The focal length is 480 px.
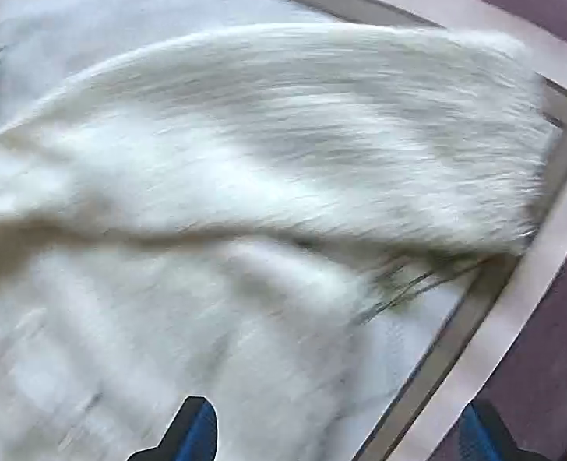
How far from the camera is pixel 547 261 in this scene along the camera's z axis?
0.985 ft

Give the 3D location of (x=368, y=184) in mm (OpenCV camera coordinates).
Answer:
(61, -33, 343)

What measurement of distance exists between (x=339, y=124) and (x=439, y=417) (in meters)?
0.237

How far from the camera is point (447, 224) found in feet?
1.022

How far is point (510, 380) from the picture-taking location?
1.016 ft

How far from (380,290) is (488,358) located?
95 millimetres

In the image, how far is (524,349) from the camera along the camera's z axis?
0.306 m

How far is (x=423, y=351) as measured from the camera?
33.5cm

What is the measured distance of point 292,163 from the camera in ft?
1.229

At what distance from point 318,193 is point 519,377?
202 millimetres

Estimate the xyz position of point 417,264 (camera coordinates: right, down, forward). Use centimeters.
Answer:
(9.6, 2.3, 33.4)

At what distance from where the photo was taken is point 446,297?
32.8cm

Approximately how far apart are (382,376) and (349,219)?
0.399 ft

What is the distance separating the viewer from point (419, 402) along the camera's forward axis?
0.336 metres

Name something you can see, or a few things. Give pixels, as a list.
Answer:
- white garment (201, 190)
